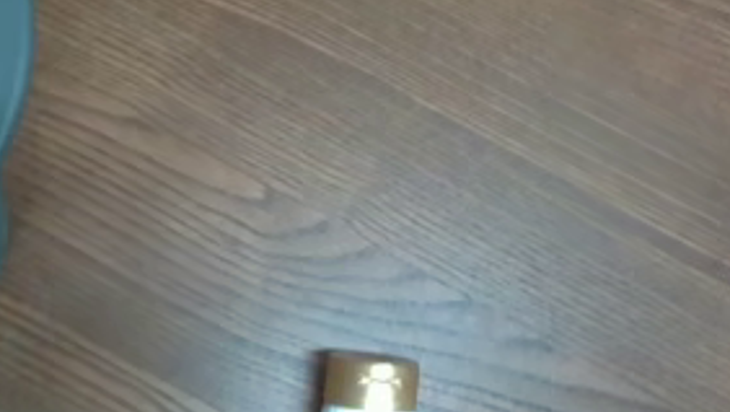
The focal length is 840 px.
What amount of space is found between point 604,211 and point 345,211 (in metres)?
0.153

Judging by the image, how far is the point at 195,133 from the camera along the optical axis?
47.0 centimetres

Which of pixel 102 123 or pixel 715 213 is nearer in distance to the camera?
pixel 102 123

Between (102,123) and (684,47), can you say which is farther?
(684,47)

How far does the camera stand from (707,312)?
0.523 metres

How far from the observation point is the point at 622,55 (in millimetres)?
540

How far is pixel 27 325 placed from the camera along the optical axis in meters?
0.429

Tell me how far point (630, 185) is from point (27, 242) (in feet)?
1.147

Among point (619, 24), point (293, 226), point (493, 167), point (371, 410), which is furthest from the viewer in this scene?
point (619, 24)

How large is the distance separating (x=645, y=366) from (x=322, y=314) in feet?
0.619

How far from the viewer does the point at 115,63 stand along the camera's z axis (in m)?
0.467

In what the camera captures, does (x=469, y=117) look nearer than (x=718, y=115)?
Yes

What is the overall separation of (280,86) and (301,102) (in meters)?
0.015

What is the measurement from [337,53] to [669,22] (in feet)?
0.679

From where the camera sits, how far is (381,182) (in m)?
0.491

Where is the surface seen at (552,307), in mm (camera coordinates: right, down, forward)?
(104, 58, 501)

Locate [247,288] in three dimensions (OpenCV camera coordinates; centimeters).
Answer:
(-6.6, 4.6, 46.2)

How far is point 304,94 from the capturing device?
49.0cm

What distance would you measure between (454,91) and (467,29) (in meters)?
0.040

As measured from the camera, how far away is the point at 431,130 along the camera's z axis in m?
0.504

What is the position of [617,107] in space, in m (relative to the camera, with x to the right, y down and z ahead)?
(0.146, -0.058, 0.533)

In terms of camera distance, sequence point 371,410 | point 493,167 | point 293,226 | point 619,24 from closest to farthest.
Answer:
point 371,410 → point 293,226 → point 493,167 → point 619,24

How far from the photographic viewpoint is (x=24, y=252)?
43.6cm
